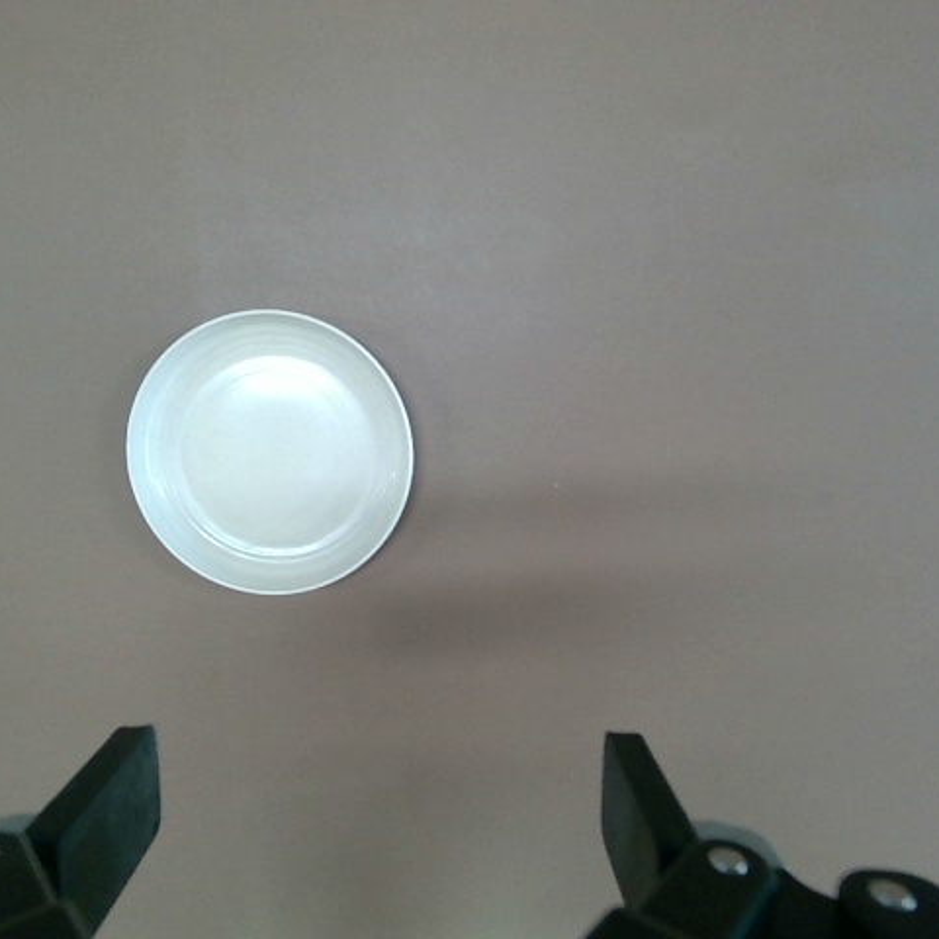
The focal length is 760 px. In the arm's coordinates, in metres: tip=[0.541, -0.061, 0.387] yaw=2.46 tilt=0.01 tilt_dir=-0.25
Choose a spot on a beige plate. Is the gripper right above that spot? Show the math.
Beige plate: pixel (270, 452)
Spot straight below the gripper: (421, 490)
Offset right in the picture ≈ -0.109 m
Offset up in the picture ≈ 0.029 m
Picture right, in the arm's axes = (cos(yaw), sin(yaw)) = (cos(2.46), sin(2.46)) = (-0.777, 0.630)
Picture up, in the arm's axes = (-sin(yaw), cos(yaw)) = (-0.630, -0.777)
Move = offset right × picture right + offset up × picture up = -0.109 × (-0.777, 0.630) + 0.029 × (-0.630, -0.777) = (0.066, -0.091) m
New position = tip + move = (0.541, -0.061) + (0.066, -0.091) = (0.607, -0.152) m
Length of the move = √(0.066² + (-0.091)²) = 0.112 m
Lined up (within 0.02 m)? 0.112 ≥ 0.02, so no
